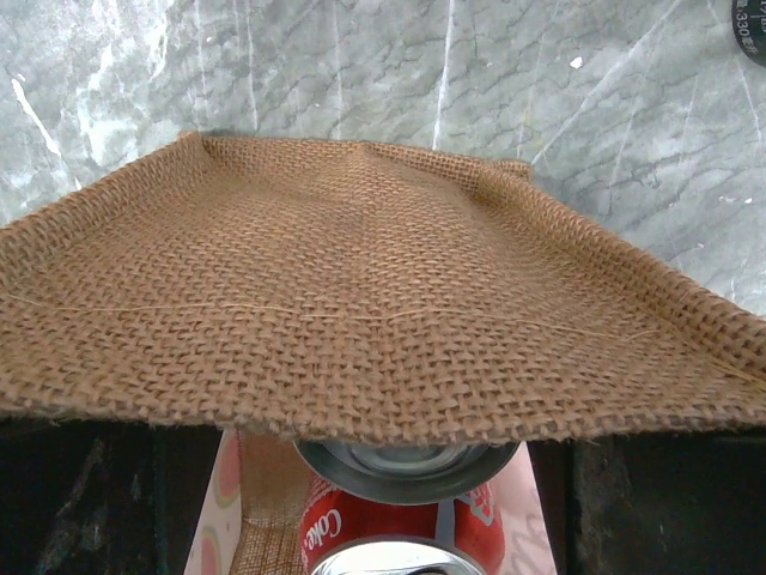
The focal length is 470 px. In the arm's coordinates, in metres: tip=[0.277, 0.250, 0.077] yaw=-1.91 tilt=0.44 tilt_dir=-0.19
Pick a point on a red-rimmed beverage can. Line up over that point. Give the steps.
Red-rimmed beverage can: at (350, 533)
Spot straight below the gripper: (395, 254)
Error right in the picture ~ -0.005 m
Error up in the picture ~ -0.037 m
Picture right, in the arm's axes = (cos(yaw), sin(yaw)) = (cos(-1.91), sin(-1.91)) = (-0.333, -0.943)
Picture up, in the arm's axes = (-sin(yaw), cos(yaw)) = (0.943, -0.333)
Move = error right * picture right + error up * picture up = -0.005 * (-0.333, -0.943) + (-0.037) * (0.943, -0.333) = (-0.033, 0.017) m
Target = tip + move = (0.277, 0.250) + (-0.033, 0.017) = (0.244, 0.267) m
Distance to move = sqrt((-0.033)**2 + 0.017**2) = 0.037 m
Lined up to begin with (within 0.02 m)? 0.037 >= 0.02, so no
